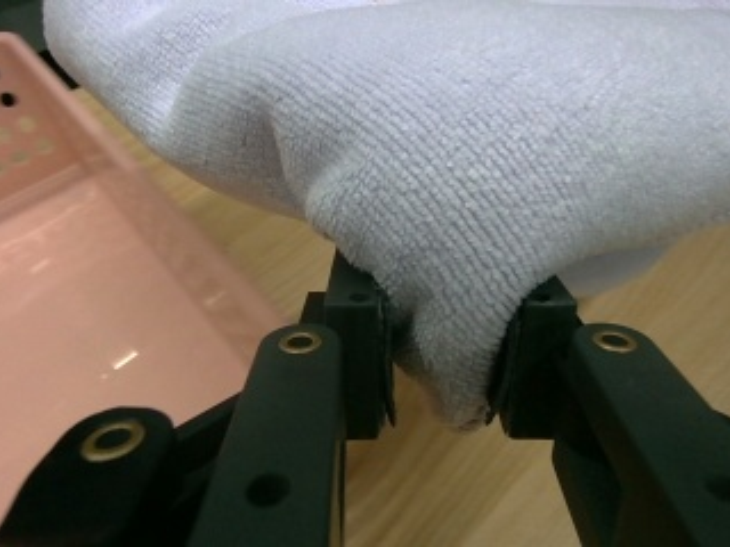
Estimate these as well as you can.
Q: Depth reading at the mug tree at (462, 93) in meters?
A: not visible
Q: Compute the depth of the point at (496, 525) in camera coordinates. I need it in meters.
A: approximately 0.168 m
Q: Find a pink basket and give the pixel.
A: (14, 283)
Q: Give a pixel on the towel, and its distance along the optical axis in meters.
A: (505, 172), 0.078 m
